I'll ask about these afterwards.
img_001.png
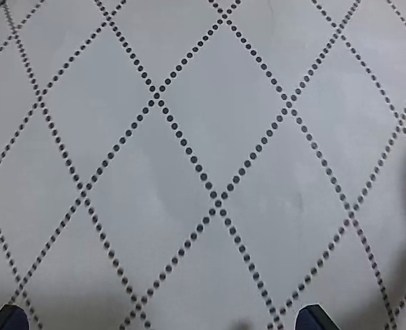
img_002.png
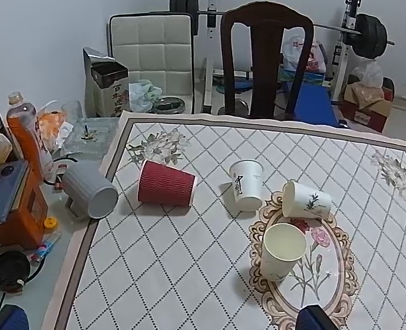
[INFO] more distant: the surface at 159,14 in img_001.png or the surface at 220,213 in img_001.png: The surface at 159,14 in img_001.png
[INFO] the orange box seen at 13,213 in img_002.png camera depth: 49 centimeters
